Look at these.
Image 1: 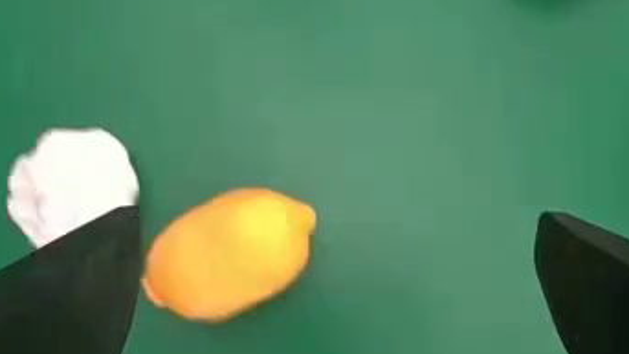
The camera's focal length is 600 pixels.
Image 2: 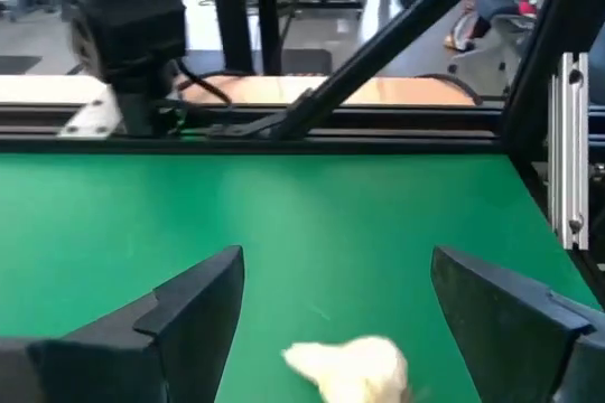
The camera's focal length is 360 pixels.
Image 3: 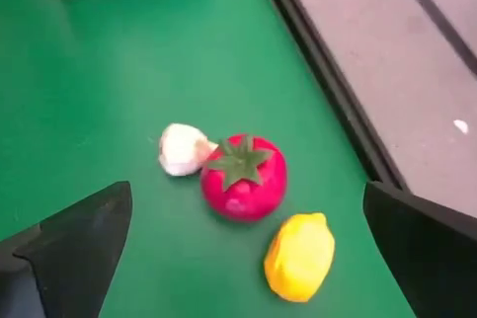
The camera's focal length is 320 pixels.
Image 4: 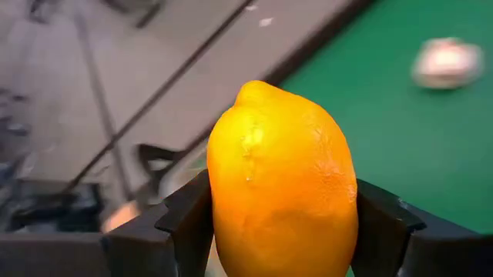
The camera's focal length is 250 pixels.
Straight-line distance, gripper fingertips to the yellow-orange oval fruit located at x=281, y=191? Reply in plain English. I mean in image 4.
The Euclidean distance from the gripper fingertips to the yellow-orange oval fruit located at x=281, y=191 is 1.5 inches.

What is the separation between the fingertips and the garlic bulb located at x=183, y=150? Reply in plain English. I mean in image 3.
The separation between the fingertips and the garlic bulb located at x=183, y=150 measures 6.3 inches.

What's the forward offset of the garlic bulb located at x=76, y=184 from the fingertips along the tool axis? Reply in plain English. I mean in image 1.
Only counting the approach direction, the garlic bulb located at x=76, y=184 is forward of the fingertip plane by 5.4 inches.

